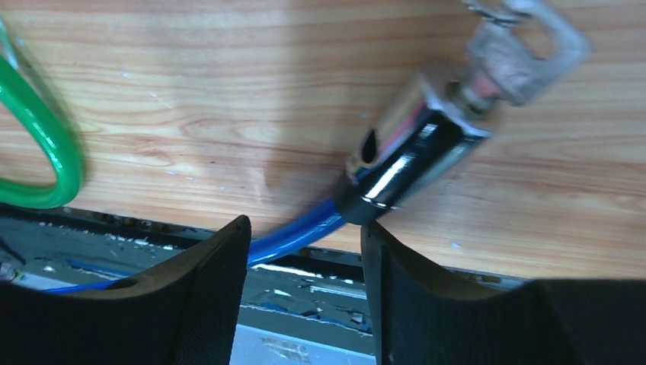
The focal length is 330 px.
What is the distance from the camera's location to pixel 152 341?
0.209ft

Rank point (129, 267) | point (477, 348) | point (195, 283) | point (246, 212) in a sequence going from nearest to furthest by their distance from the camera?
point (477, 348) < point (195, 283) < point (246, 212) < point (129, 267)

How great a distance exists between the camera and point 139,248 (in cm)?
24.4

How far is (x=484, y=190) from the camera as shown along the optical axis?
119 millimetres

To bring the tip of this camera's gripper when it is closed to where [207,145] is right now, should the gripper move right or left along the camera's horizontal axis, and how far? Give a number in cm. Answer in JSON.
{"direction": "left", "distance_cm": 4.2}

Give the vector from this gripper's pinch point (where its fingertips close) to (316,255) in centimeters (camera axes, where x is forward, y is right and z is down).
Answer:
(4.5, 0.4, 2.5)

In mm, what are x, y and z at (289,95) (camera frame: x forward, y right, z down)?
(111, -10, -29)

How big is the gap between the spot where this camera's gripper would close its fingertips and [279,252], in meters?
0.027

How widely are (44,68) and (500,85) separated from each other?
16.5cm

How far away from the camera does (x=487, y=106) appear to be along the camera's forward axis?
0.250ft

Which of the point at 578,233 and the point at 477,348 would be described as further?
the point at 578,233

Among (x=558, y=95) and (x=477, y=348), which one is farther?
(x=558, y=95)

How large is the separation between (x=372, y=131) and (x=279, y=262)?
0.133 meters

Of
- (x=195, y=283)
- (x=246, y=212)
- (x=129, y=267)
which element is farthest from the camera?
(x=129, y=267)

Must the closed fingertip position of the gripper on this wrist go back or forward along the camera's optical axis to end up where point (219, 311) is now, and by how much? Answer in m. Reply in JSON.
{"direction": "back", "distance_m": 0.045}

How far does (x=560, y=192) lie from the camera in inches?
4.35

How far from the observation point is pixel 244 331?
12.45 inches

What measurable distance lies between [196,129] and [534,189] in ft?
0.425

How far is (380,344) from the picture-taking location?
0.361 feet

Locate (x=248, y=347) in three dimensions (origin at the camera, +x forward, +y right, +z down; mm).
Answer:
(353, -77, 181)

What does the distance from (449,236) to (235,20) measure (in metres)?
0.118

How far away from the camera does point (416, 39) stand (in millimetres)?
87

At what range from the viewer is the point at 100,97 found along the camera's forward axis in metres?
0.136

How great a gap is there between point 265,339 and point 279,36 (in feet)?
0.988

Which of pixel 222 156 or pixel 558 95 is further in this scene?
pixel 222 156

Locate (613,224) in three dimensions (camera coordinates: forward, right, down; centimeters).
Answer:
(11.5, 10.4, 1.6)

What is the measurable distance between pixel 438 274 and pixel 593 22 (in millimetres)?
69
